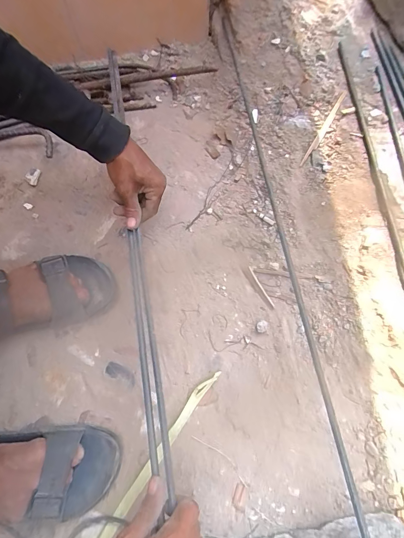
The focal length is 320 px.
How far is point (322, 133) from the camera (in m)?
0.573
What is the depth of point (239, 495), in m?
0.426
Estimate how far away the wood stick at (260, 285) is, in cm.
52.6
